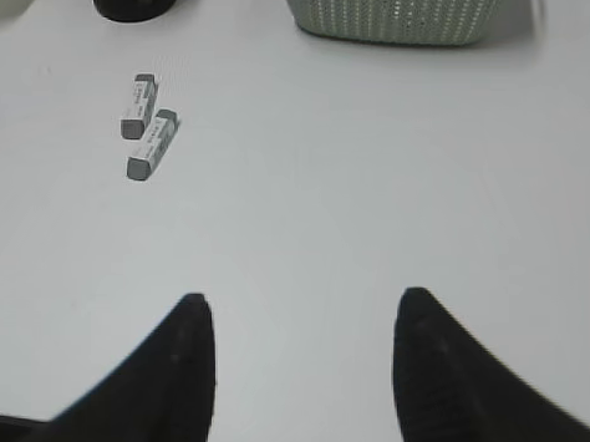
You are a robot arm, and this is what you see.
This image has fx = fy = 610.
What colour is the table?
The table is light grey.
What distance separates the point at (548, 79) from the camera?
approx. 47.3 centimeters
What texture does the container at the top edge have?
A woven-looking, bumpy texture
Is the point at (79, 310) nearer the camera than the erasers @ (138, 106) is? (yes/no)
yes
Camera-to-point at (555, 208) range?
approx. 39.8 centimeters
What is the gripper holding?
Nothing
